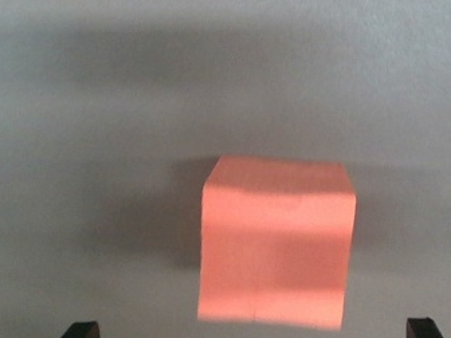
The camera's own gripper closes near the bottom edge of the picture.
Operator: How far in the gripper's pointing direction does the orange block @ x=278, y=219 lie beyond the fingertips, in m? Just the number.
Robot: 0.06
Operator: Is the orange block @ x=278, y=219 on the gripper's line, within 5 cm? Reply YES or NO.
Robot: YES
